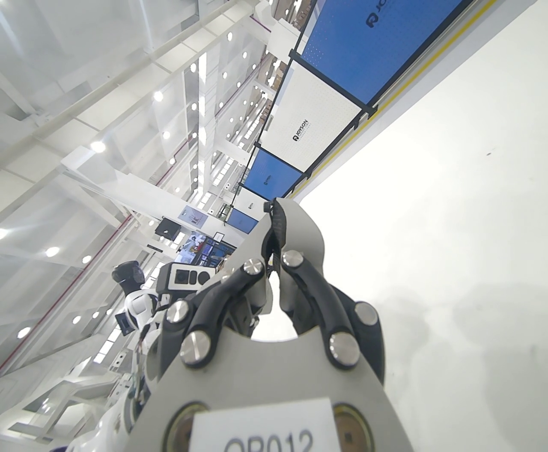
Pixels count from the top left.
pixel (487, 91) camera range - 24 cm.
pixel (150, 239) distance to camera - 586 cm.
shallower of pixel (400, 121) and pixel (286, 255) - Pixel (286, 255).
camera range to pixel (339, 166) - 228 cm.
